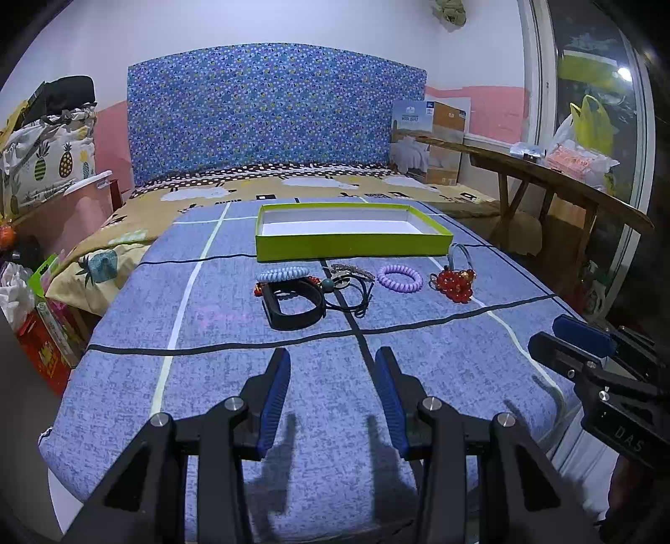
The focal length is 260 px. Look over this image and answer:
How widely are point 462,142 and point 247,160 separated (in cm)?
133.5

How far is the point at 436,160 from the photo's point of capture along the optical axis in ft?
4.224

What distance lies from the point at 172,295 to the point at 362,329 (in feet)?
0.647

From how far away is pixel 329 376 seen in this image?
17.2cm

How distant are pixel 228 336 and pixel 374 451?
0.142 meters

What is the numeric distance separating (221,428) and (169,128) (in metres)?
1.648

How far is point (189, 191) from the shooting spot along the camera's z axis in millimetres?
949

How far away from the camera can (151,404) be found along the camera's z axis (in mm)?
132

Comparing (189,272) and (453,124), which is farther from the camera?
(453,124)

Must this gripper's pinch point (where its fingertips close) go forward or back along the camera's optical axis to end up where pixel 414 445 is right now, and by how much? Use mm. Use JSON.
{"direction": "back", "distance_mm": 67}

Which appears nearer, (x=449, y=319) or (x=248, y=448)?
(x=248, y=448)

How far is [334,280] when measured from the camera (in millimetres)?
274

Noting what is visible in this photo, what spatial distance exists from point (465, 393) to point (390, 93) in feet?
6.064

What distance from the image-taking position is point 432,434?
0.065 meters

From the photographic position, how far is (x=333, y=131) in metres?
1.406

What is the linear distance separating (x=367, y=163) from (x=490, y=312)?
5.292 feet

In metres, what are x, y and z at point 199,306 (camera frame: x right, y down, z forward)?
(-0.127, 0.019, 0.225)

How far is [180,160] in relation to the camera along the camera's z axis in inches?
46.79

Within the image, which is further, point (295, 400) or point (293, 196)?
point (293, 196)

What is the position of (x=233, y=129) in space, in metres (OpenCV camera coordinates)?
(-0.564, -0.916, 1.211)

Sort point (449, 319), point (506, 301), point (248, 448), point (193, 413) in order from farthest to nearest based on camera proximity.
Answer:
point (506, 301), point (449, 319), point (193, 413), point (248, 448)

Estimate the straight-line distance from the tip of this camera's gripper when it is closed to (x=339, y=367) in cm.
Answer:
5.5

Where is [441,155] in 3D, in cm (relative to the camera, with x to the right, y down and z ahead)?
(64.9, -78.1, 127.8)

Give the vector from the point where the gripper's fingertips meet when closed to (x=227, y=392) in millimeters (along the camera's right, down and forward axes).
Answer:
(-70, 36, 23)

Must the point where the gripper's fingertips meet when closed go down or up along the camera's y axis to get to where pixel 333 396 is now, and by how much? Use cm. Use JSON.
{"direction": "down", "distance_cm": 3.6}

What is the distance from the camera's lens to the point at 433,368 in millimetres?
180

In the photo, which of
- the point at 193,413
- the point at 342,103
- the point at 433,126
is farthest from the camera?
the point at 342,103
